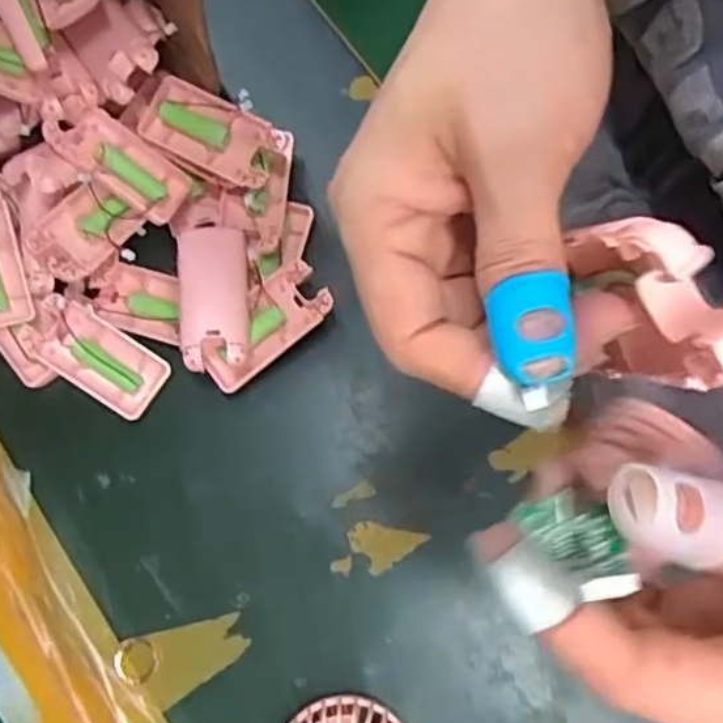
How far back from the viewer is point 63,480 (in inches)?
20.03

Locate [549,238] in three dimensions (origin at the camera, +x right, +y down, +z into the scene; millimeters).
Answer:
(44, -29, 177)

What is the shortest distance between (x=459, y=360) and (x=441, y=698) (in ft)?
1.134

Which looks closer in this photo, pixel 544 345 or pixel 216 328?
pixel 544 345

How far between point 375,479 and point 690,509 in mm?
337

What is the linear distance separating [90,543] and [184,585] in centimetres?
6.9

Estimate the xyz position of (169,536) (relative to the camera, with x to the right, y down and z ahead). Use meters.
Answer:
(-0.125, 0.114, 0.489)

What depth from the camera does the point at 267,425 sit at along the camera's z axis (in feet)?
1.645

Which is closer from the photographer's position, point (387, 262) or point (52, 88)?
point (387, 262)

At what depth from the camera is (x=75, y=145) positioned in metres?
0.486

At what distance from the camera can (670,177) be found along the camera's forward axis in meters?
0.273

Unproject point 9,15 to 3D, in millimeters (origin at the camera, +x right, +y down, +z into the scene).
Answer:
(-198, -195, 423)

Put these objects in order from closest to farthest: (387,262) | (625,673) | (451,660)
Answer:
(625,673) → (387,262) → (451,660)

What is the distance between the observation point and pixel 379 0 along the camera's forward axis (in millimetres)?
1353

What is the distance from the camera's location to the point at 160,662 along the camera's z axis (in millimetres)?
472

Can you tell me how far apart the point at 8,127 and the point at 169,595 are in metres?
0.327

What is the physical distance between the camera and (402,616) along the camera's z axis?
1.564ft

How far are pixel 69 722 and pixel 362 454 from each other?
0.239 m

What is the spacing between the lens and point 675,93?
0.237 meters

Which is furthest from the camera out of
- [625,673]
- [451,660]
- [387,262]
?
[451,660]

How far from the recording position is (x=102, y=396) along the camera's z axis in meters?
0.505

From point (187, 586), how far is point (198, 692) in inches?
2.53

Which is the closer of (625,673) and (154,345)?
(625,673)
